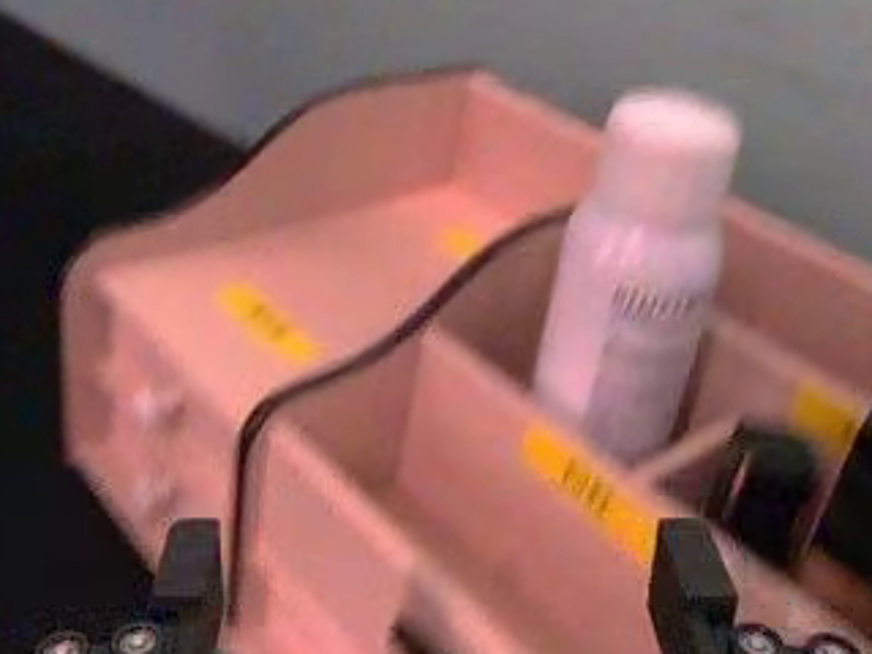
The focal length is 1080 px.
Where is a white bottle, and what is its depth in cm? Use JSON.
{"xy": [639, 273], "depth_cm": 28.4}
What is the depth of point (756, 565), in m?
0.280
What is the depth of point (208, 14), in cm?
70.0
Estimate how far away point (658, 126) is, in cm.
27.6
